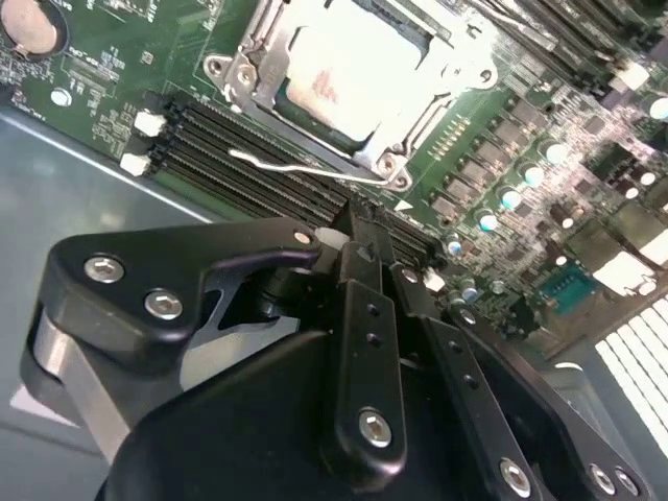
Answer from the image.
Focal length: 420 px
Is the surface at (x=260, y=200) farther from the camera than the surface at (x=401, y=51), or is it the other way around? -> the surface at (x=260, y=200)
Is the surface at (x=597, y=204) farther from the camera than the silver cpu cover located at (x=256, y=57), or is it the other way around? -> the surface at (x=597, y=204)
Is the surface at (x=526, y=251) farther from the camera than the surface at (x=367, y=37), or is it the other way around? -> the surface at (x=526, y=251)
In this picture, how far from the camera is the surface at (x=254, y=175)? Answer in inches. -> 7.6 inches
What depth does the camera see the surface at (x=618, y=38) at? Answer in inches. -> 6.0 inches
